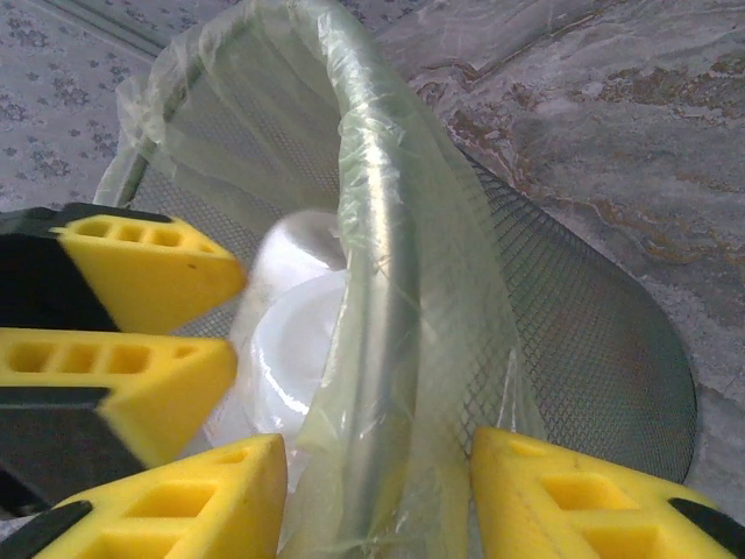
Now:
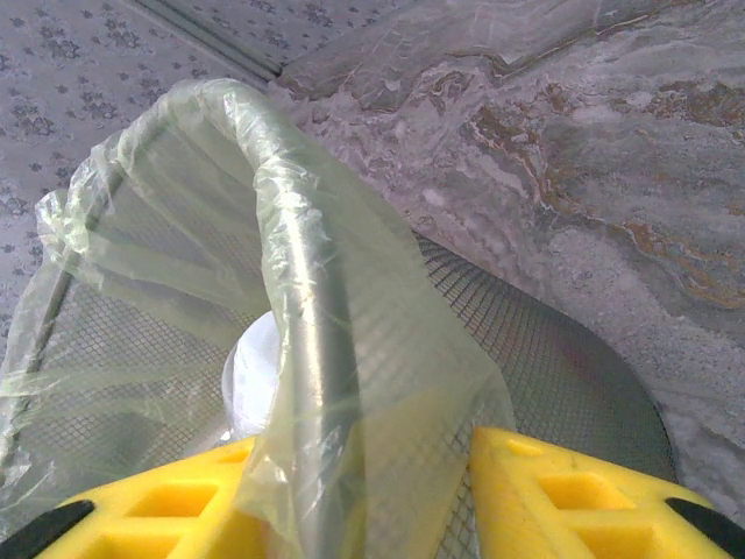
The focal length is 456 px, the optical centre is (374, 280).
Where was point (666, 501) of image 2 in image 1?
on the gripper
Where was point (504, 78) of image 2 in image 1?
[474, 83]
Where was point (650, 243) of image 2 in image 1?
[612, 215]
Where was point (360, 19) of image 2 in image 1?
hidden
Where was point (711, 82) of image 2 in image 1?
[651, 67]
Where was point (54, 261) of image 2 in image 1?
moved
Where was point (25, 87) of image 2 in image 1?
[41, 134]
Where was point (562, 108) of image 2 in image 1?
[527, 104]
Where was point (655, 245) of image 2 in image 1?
[617, 215]
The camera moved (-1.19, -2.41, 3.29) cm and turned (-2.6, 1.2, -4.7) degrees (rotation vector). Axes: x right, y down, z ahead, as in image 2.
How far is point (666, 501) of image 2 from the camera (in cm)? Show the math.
Match in image 1: it moves with the camera, so can't triangulate
Depth ≈ 6.2 cm
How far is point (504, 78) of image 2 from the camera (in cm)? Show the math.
Match in image 1: (474, 83)
Lens distortion: small
With the camera's turn undone = (474, 83) rotated by (2.6, -1.2, 4.7) degrees = (483, 68)
Parallax in x = 483 − 504 = -21 px
Pixels from centre = 483 − 374 = 109 px
Depth = (focal length × move right − pixels from centre × move ahead) / parallax = (456 × (-1.19) − 109 × 3.29) / (-21) = (-542.64 − 358.61) / (-21) = -901.25 / (-21) = 42.9 cm
